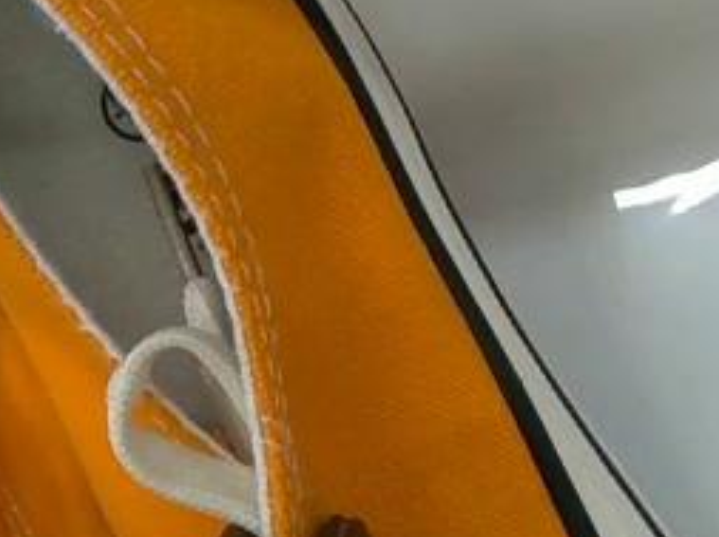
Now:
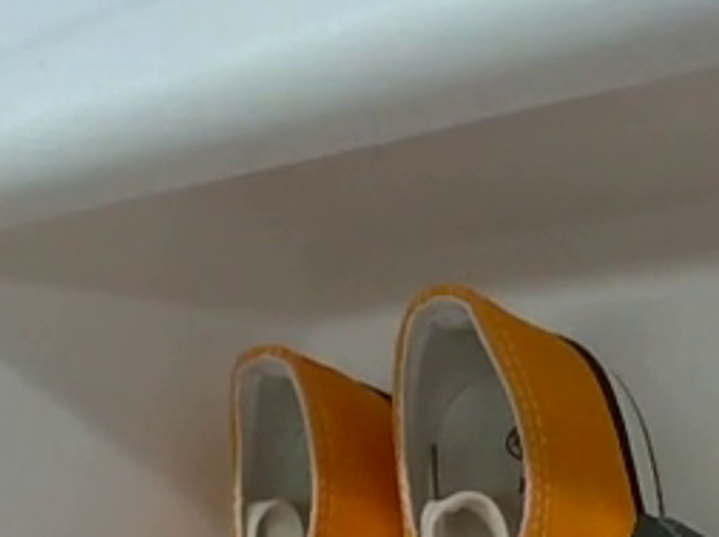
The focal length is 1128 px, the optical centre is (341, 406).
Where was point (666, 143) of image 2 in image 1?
out of view
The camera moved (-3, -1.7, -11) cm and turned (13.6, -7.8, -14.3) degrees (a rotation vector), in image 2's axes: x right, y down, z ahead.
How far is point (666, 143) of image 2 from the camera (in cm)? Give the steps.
Same point in image 1: out of view, so can't triangulate
Depth ≈ 33.0 cm
